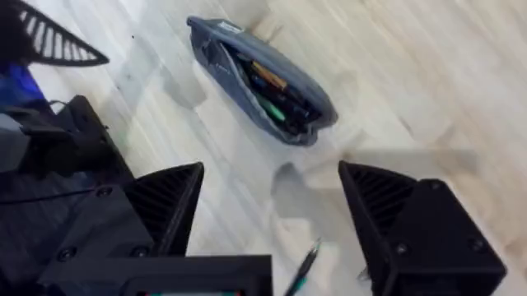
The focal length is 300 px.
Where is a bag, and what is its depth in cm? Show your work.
Location: (263, 82)
Endpoints: (188, 17), (318, 131)
Size in pixels = √((318 - 188)² + (131 - 17)²) = 173 px
True size ≈ 22.5 cm
Depth = focal length · true size / size in pixels = 300 · 22.5 / 173 = 39.0 cm
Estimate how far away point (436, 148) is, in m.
0.382
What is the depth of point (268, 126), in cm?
39.7
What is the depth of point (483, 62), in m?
0.369
